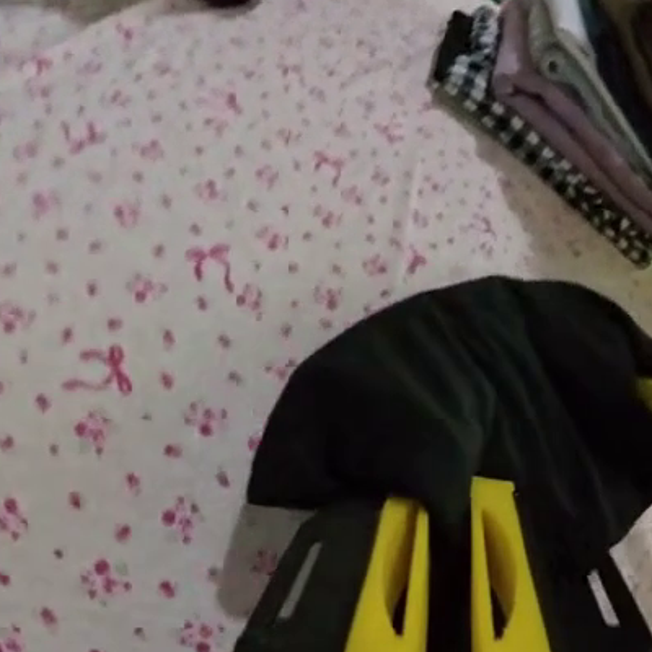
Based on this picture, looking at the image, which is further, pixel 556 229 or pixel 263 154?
pixel 556 229

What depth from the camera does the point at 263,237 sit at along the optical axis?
0.33 meters

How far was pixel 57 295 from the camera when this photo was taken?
0.26 meters

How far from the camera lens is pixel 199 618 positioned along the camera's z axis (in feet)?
0.65

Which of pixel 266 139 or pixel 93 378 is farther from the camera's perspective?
pixel 266 139

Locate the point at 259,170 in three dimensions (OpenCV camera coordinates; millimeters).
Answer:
(-54, -121, 362)

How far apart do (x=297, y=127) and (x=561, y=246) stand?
327 millimetres

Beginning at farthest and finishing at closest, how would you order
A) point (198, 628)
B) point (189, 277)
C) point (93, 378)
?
point (189, 277) → point (93, 378) → point (198, 628)

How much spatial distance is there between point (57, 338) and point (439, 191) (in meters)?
0.35

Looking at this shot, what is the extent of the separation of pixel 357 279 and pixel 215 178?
0.13 m

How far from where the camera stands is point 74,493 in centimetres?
21.0

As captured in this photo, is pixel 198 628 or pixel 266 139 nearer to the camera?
pixel 198 628

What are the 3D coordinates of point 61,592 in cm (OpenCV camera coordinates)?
(-13.8, 11.2, 18.3)

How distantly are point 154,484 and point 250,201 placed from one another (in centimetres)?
20.7

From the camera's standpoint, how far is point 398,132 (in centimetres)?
46.4

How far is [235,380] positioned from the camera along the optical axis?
0.896 feet

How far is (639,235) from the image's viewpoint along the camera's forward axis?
58.4 centimetres

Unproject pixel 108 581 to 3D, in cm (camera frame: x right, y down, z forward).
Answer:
(-11.5, 11.2, 19.4)

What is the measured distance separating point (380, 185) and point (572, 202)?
324 mm

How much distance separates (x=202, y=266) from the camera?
0.30m

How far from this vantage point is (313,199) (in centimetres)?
36.9

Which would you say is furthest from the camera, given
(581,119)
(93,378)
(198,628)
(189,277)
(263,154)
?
(581,119)

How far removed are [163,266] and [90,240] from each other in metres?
0.05
